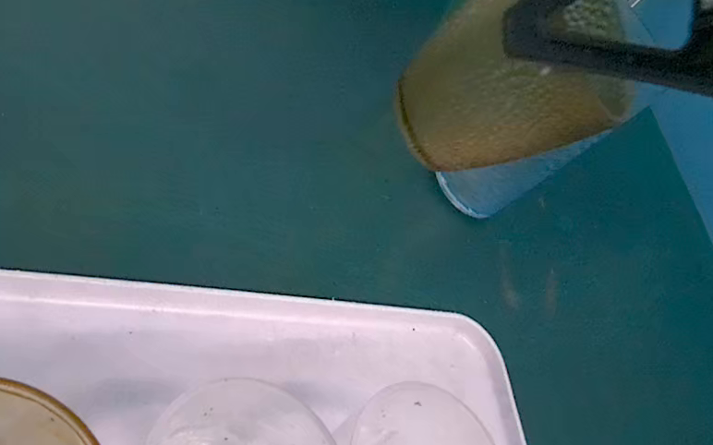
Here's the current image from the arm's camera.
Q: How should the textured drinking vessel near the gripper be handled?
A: Grip it gently and steadily.
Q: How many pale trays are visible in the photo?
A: There is one pale tray.
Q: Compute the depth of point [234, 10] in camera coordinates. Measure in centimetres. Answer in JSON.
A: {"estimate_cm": 45.8}
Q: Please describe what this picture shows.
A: A brownish, dimpled tumbler is beside a black gripper above a dark teal surface, with a pale pinkish tray holding rounded items in the lower left.
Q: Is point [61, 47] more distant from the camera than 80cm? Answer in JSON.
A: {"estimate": false}
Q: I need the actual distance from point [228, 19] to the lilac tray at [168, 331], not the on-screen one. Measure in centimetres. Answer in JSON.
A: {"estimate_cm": 22.9}
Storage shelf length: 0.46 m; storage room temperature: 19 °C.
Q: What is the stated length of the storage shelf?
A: 0.46 m
